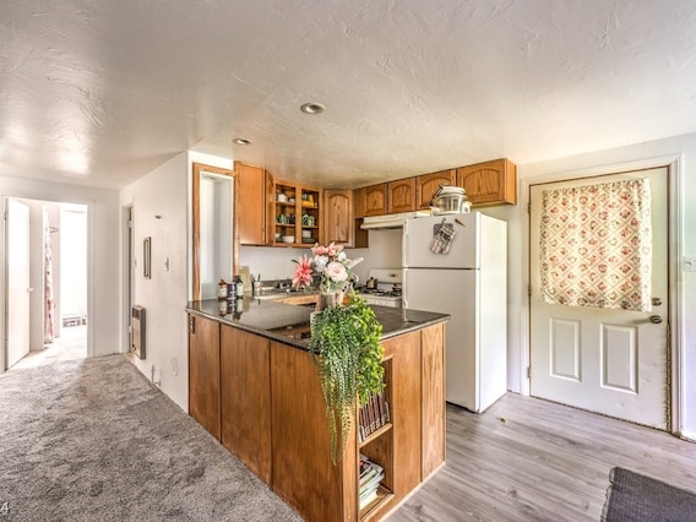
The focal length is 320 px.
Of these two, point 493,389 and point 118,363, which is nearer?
point 493,389

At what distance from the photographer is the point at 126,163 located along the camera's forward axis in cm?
303

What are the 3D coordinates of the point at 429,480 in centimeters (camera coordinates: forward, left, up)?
(196, -48, -132)

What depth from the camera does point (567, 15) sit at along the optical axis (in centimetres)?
128

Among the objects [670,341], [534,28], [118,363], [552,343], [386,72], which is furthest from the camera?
[118,363]

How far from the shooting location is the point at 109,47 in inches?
52.0

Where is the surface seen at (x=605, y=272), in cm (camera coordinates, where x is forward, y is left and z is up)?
(280, -213, -10)

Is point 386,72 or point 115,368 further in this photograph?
point 115,368

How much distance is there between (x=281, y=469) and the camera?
1.75 m

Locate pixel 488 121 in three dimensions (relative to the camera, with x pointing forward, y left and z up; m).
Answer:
(2.28, -0.96, 0.96)

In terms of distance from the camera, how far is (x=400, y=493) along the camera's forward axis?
5.80 ft

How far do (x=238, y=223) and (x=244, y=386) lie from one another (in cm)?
171

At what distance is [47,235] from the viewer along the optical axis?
4.61 m

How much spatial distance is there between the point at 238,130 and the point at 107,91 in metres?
0.81

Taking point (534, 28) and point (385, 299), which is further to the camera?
point (385, 299)

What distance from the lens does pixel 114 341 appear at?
14.0 feet

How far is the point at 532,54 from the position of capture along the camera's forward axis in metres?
1.52

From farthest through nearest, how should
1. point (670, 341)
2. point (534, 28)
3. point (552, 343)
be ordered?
1. point (552, 343)
2. point (670, 341)
3. point (534, 28)

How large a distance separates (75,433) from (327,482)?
84.4 inches

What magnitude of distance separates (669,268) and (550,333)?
39.7 inches

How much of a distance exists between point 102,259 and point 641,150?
589 cm

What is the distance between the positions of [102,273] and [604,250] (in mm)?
5586

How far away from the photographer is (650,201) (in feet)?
8.89
